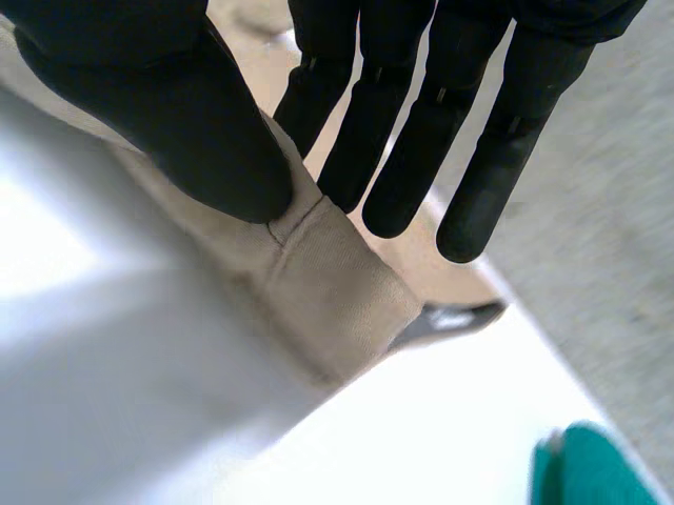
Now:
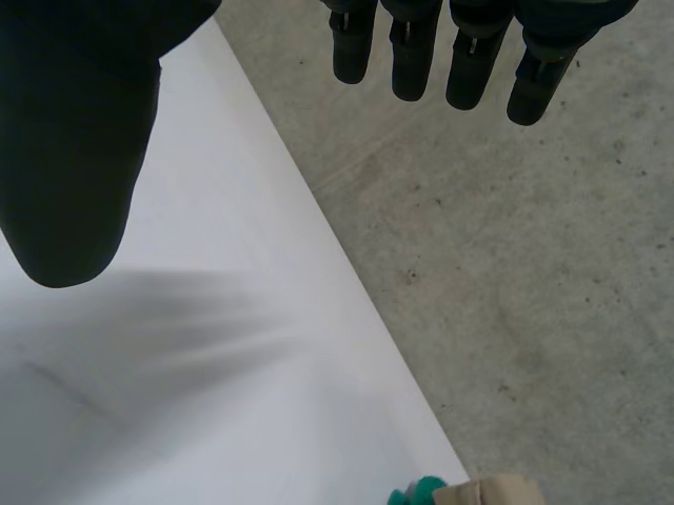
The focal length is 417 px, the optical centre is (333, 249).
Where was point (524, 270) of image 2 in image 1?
[656, 181]
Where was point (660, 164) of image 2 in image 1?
out of view
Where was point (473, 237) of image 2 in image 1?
[584, 151]
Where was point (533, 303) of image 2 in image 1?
[670, 217]
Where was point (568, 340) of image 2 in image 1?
out of view
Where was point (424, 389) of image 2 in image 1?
[542, 326]
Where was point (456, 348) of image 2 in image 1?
[575, 279]
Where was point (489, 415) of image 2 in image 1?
[622, 346]
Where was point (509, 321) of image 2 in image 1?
[639, 242]
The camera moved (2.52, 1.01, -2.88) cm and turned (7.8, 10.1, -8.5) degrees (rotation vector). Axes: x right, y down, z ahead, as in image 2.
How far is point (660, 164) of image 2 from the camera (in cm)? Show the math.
Same point in image 1: out of view, so can't triangulate
Depth by eye: about 52.7 cm
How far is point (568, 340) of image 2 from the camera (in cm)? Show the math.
Same point in image 1: out of view, so can't triangulate
Depth by eye: about 55.3 cm
